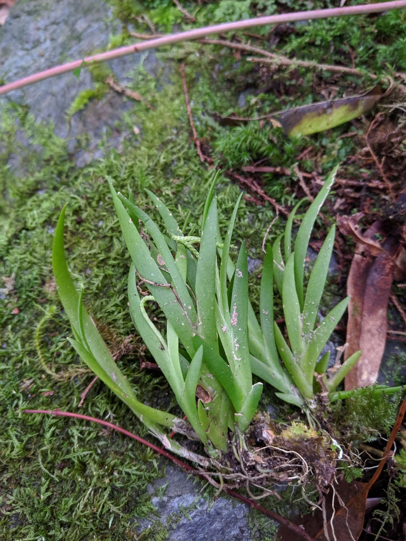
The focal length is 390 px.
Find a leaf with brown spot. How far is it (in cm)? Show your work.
Position in the image: (326, 113)
Endpoints: (282, 125), (380, 98)
Span in the image = sqrt((380 - 282)^2 + (125 - 98)^2) = 102 px
True span: about 5.2 cm
Depth = focal length * true span / span in the image = 390 * 5.2 / 102 = 19.9 cm
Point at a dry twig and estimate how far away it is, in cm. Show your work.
Position in the image: (191, 119)
Endpoints: (181, 64), (203, 162)
Span in the image = sqrt((203 - 181)^2 + (162 - 64)^2) = 100 px
True span: about 5.3 cm
Depth = focal length * true span / span in the image = 390 * 5.3 / 100 = 20.7 cm
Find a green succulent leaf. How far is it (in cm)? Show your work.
Position in the image: (307, 232)
Endpoints: (301, 309), (336, 165)
Span in the image = sqrt((336 - 301)^2 + (309 - 165)^2) = 148 px
True span: about 6.3 cm
Depth = focal length * true span / span in the image = 390 * 6.3 / 148 = 16.6 cm
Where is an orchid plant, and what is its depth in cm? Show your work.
Position in the image: (215, 321)
Endpoints: (52, 259), (393, 391)
Span in the image = sqrt((393 - 52)^2 + (391 - 259)^2) = 366 px
True span: about 13.5 cm
Depth = focal length * true span / span in the image = 390 * 13.5 / 366 = 14.4 cm
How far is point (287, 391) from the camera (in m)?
0.154
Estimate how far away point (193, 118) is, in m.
0.211
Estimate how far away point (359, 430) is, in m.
0.145
